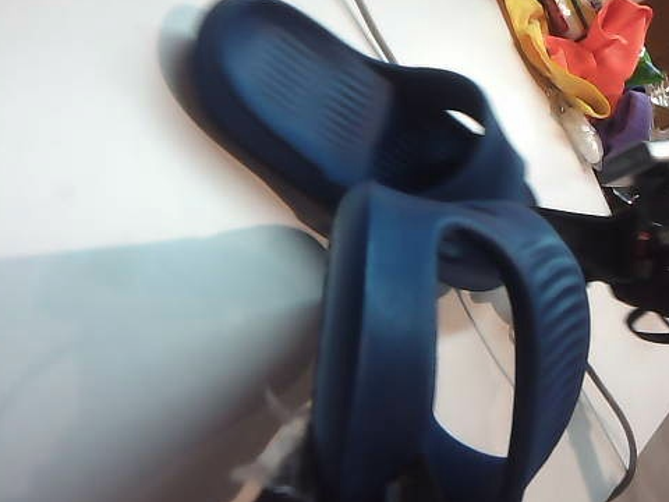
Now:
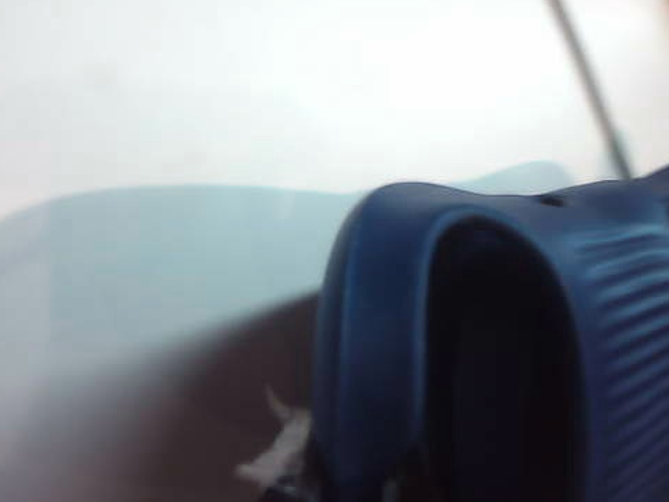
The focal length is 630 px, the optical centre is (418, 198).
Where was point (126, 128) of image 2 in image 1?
[77, 218]
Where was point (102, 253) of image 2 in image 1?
[63, 294]
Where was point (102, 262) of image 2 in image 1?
[63, 300]
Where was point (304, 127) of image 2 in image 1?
[205, 213]
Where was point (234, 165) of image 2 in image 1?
[153, 239]
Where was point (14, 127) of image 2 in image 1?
[8, 220]
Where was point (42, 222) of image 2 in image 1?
[25, 275]
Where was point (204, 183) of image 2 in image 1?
[131, 251]
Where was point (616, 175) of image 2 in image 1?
hidden
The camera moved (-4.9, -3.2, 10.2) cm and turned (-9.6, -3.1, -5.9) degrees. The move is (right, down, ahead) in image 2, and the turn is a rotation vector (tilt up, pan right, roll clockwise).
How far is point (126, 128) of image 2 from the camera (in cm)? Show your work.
Same point in image 1: (77, 218)
Lens distortion: small
With the camera's turn undone = (77, 218) rotated by (9.6, 3.1, 5.9) degrees = (121, 80)
Disparity in y = 80 - 128 = -48 px
Pixels from centre = 80 - 198 = -118 px
Depth = (focal length * move down - pixels from centre * move ahead) / disparity = (630 * (-3.2) - (-118) * 10.2) / (-48) = (-2016 - (-1203.6)) / (-48) = -812.4 / (-48) = 16.9 cm
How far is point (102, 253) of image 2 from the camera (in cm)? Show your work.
Same point in image 1: (63, 294)
Lens distortion: small
With the camera's turn undone = (63, 294) rotated by (9.6, 3.1, 5.9) degrees = (106, 153)
Disparity in y = 153 - 253 = -100 px
Pixels from centre = 153 - 198 = -45 px
Depth = (focal length * move down - pixels from centre * move ahead) / disparity = (630 * (-3.2) - (-45) * 10.2) / (-100) = (-2016 - (-459)) / (-100) = -1557 / (-100) = 15.6 cm
